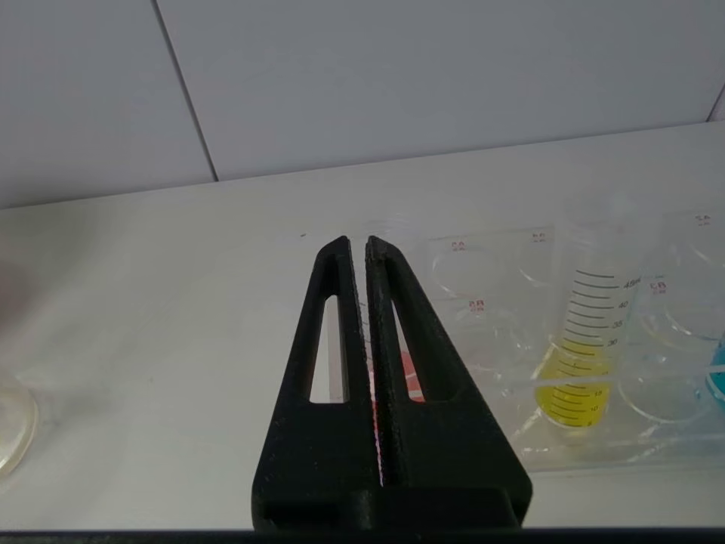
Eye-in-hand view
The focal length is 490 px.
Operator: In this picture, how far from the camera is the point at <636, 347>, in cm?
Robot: I'd say 27.3 cm.
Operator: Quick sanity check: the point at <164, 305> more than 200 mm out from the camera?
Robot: Yes.
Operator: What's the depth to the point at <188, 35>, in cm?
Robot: It's about 32.2 cm away.
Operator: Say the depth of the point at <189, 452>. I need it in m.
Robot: Looks like 0.250 m.
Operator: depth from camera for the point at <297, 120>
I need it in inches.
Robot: It's roughly 14.8 in from the lens.
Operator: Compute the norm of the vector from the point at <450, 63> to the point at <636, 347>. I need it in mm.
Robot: It comes to 223 mm.
